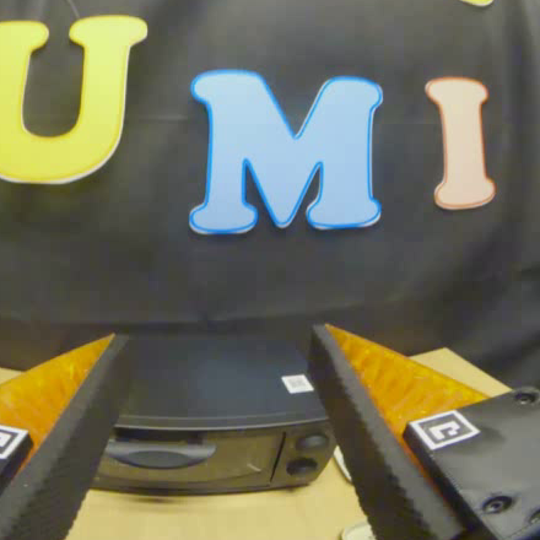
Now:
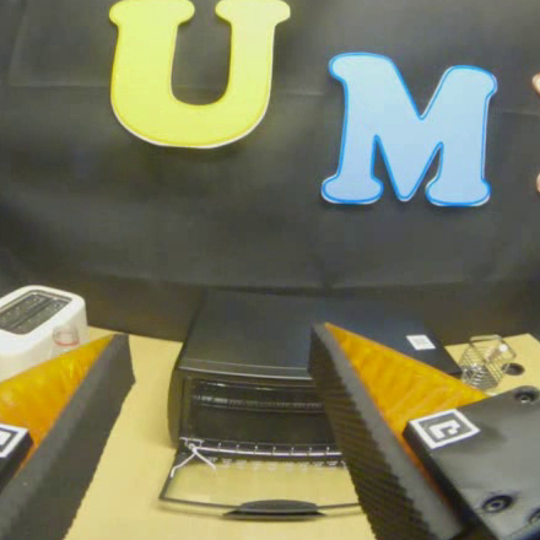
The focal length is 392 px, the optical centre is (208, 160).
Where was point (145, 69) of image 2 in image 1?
out of view
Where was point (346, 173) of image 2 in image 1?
[215, 201]
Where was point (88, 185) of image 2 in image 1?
out of view
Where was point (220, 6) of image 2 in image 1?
[74, 29]
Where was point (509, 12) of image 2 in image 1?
[399, 17]
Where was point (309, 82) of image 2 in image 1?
[172, 106]
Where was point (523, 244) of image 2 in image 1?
[425, 260]
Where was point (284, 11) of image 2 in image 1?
[140, 31]
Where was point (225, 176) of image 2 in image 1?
[89, 209]
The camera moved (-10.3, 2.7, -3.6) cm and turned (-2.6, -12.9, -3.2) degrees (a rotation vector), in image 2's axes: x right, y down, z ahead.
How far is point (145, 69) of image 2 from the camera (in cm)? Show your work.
Same point in image 1: out of view, so can't triangulate
Depth by eye ≈ 75.6 cm
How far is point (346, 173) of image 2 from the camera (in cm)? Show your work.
Same point in image 1: (215, 201)
Lens distortion: too large to triangulate
Depth by eye ≈ 70.8 cm
